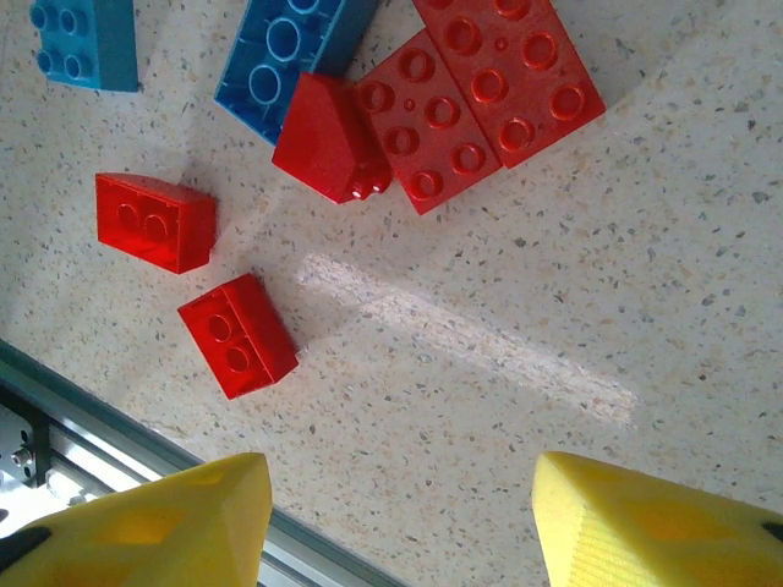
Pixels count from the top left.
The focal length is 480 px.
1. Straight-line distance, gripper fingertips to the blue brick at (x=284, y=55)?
139 millimetres
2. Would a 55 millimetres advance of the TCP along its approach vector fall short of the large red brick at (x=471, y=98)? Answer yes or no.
Yes
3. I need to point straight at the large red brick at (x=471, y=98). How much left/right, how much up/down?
Right by 22 millimetres; up by 63 millimetres
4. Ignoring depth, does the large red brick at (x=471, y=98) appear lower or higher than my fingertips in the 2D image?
Higher
